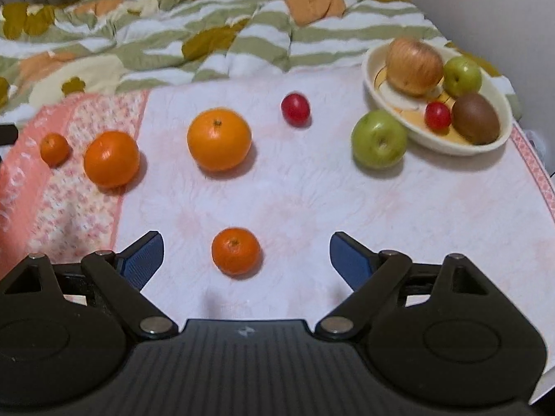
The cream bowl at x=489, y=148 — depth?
About 23.5 cm.
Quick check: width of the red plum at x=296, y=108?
About 2.9 cm.
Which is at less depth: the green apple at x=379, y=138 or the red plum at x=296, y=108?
The green apple.
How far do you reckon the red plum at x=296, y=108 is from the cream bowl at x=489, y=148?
About 20.8 cm.
